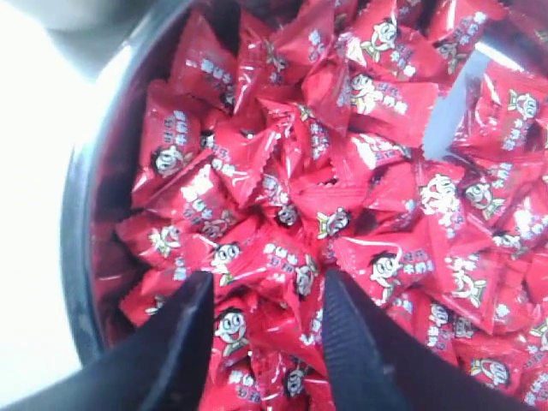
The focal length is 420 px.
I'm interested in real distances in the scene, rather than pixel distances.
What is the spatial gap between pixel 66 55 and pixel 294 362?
14.7cm

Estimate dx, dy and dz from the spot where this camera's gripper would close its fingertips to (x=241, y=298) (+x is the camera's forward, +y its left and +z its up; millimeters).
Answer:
(30, 11, -8)

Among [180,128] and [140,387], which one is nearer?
[140,387]

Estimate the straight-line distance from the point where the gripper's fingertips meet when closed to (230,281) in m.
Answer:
0.031

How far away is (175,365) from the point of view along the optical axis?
0.073 meters

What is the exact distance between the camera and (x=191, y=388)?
0.088 m

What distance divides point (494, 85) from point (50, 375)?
8.28 inches

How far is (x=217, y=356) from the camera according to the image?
0.484 ft

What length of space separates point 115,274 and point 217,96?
7.3 centimetres

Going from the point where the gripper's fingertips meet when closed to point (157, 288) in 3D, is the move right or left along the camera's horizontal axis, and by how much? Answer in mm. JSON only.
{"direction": "left", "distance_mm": 39}

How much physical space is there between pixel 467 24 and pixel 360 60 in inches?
1.71

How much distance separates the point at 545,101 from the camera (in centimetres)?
17.6

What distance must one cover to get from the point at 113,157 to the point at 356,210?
87 mm

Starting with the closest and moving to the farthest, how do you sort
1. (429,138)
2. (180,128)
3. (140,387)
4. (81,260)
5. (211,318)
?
1. (140,387)
2. (211,318)
3. (81,260)
4. (180,128)
5. (429,138)

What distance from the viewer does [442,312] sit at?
160 millimetres

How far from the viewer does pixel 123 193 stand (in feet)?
0.484

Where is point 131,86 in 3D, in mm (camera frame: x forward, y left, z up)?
(136, 45, 32)

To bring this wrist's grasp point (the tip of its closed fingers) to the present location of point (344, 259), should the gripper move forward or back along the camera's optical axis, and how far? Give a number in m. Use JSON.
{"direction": "forward", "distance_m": 0.032}

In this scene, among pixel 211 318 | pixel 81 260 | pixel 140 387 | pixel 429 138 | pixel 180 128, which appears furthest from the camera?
pixel 429 138

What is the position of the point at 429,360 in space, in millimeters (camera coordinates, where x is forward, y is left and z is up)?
(74, -27, -30)

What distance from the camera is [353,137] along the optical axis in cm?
16.3

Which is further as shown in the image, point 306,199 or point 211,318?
point 306,199

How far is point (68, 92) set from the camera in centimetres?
16.9

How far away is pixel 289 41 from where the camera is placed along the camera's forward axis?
153 mm

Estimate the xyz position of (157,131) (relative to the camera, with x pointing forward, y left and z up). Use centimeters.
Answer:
(14.6, 4.0, 1.9)

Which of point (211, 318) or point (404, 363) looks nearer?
point (404, 363)

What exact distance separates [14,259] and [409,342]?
0.151 meters
